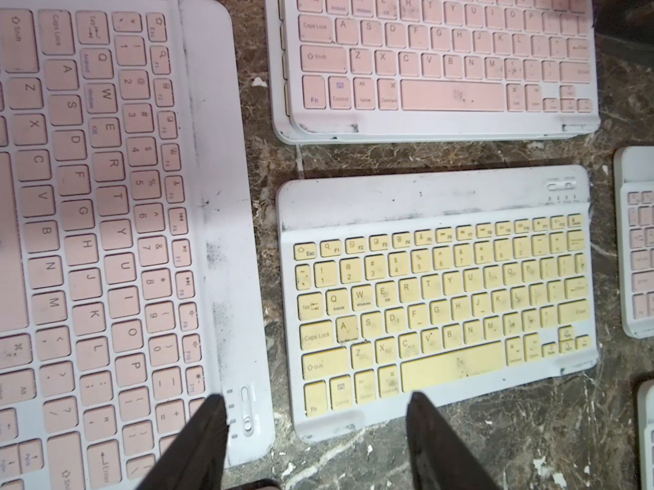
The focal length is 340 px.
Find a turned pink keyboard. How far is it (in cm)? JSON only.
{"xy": [66, 89], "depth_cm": 17.2}
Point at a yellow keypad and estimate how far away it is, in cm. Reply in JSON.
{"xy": [427, 305], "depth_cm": 23.4}
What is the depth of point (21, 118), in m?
0.17
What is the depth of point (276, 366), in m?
0.21
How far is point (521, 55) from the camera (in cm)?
24.2
